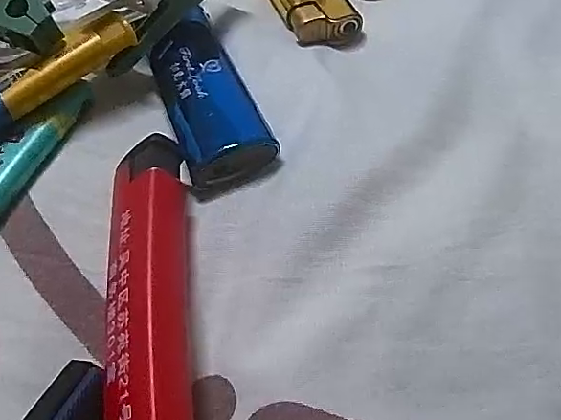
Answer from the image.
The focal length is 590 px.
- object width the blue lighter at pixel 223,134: 2.1 cm
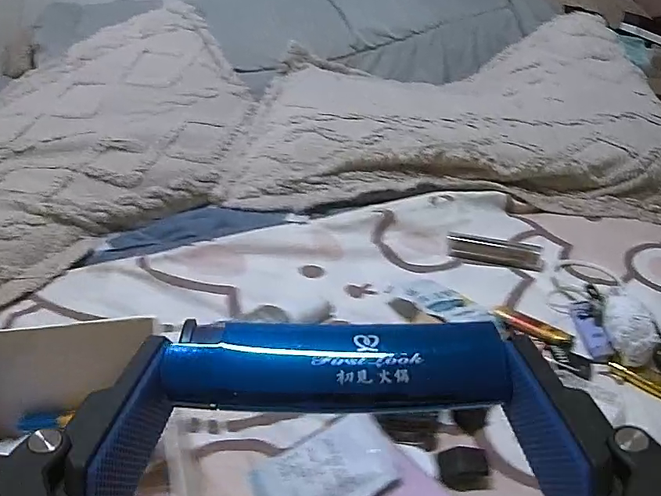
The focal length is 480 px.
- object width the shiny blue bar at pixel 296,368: 2.0 cm
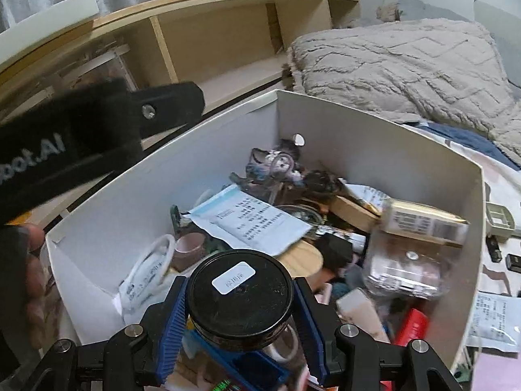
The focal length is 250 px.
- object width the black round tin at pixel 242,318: 4.4 cm
